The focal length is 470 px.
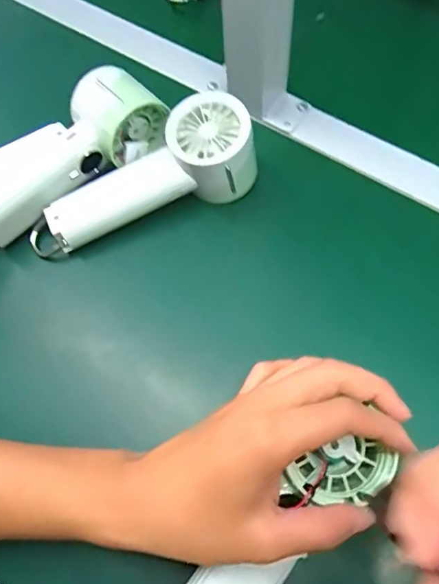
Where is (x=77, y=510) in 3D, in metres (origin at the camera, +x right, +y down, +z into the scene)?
(-0.072, 0.111, 0.239)

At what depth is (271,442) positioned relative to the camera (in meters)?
0.221

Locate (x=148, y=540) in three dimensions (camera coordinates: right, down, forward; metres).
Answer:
(-0.036, 0.124, 0.235)

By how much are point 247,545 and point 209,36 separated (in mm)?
488

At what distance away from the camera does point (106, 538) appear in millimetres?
240

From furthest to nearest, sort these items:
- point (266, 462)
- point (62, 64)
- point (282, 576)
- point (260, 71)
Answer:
point (62, 64), point (260, 71), point (282, 576), point (266, 462)

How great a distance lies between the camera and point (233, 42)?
1.251ft

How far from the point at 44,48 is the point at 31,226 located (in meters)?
0.336

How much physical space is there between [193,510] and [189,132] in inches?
10.04

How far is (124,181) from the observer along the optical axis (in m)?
0.366

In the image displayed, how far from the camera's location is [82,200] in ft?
1.205

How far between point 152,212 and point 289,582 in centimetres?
27.7

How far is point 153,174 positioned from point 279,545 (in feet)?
0.860

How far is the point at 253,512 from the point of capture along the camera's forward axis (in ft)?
0.740

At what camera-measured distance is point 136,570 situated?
0.300 m

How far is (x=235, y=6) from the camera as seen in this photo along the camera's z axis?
35.5cm

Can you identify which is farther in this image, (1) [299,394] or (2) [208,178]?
(2) [208,178]

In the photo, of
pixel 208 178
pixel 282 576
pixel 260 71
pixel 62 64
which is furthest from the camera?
pixel 62 64

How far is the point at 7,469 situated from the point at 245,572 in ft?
0.459

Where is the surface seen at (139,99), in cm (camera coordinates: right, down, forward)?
(-5.9, -14.4, 35.1)

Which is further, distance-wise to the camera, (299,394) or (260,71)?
(260,71)

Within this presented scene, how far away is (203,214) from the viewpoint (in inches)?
15.17

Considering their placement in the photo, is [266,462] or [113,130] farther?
[113,130]
